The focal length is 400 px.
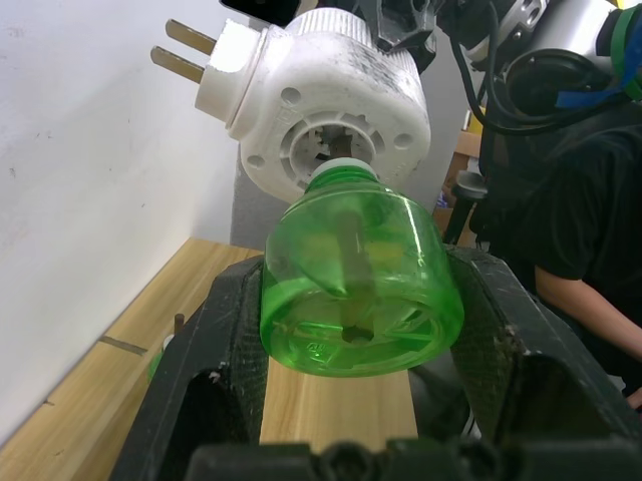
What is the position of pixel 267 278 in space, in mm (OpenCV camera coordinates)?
(-11, 8, 83)

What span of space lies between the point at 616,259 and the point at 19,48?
37.46 inches

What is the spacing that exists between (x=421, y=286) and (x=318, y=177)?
46 millimetres

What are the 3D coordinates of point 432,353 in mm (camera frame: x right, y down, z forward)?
(25, 25, 87)

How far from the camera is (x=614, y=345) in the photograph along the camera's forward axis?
787 mm

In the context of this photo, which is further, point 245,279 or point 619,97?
point 619,97

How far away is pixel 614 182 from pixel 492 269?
83.0cm

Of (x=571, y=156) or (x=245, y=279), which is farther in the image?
(x=571, y=156)

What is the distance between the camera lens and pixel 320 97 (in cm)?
10.6

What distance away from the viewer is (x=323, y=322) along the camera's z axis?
8.0 cm

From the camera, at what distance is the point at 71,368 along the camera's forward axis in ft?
1.309

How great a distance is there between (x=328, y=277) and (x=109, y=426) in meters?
0.321

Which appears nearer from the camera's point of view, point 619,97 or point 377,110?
point 377,110

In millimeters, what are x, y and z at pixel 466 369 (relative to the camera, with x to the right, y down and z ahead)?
(30, 26, 81)

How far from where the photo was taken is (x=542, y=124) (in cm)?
28.9

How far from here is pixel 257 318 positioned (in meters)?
0.081

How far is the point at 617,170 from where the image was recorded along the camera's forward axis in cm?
72.0

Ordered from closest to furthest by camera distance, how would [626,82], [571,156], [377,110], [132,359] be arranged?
[377,110] < [626,82] < [132,359] < [571,156]

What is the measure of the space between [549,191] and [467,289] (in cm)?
83.1

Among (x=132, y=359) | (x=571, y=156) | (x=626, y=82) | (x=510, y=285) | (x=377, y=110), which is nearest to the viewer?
(x=510, y=285)

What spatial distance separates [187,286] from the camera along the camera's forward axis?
48.4cm

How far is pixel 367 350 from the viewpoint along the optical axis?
8.9 centimetres
